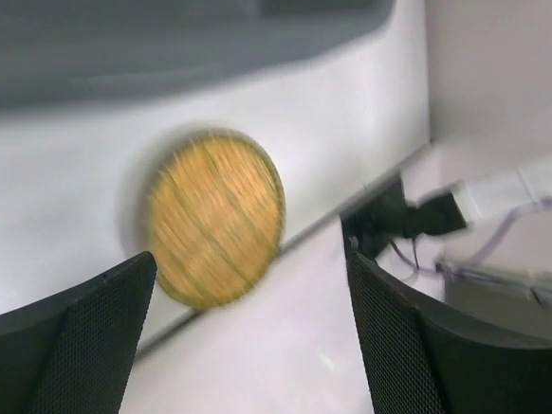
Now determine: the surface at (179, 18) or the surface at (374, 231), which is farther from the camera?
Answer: the surface at (374, 231)
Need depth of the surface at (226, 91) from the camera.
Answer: 37.9 cm
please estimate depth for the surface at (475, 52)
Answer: 69.2 cm
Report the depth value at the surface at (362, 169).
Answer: 59.4 cm
